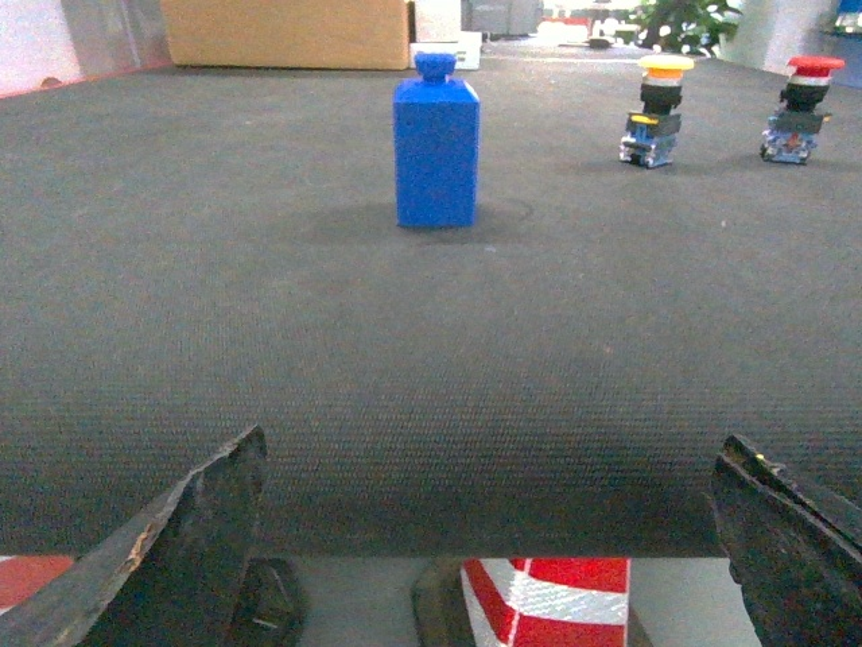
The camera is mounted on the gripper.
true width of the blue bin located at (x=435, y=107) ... 44 millimetres
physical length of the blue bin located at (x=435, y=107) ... 91 millimetres
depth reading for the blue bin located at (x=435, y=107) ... 282 millimetres
